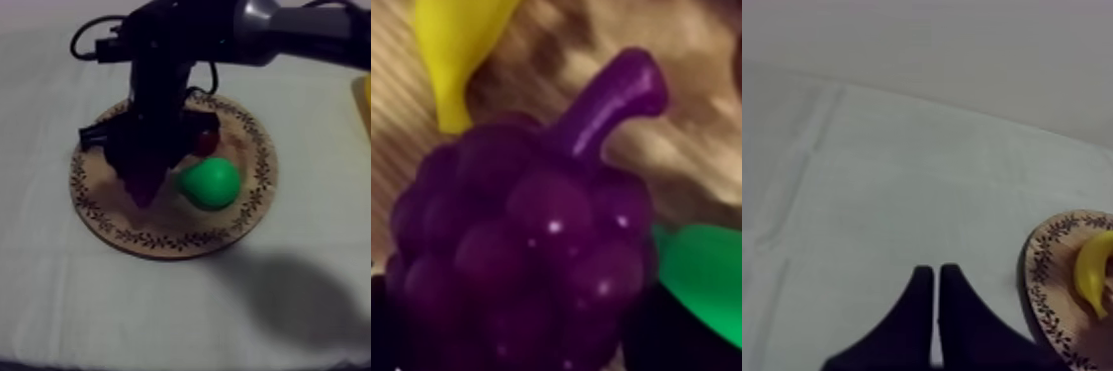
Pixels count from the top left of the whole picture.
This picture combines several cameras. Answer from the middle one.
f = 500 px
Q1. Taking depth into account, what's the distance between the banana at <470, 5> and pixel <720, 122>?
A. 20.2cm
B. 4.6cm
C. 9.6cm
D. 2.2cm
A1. C

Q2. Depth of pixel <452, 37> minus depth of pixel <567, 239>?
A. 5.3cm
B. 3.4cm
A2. A

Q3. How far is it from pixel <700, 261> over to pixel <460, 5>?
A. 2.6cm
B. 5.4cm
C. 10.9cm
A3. C

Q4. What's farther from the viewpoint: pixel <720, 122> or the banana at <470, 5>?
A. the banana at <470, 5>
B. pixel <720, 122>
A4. B

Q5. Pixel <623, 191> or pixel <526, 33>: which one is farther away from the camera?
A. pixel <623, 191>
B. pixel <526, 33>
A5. B

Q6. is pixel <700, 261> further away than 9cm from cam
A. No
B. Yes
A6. B

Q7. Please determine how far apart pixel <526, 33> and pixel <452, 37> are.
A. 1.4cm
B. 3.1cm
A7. B

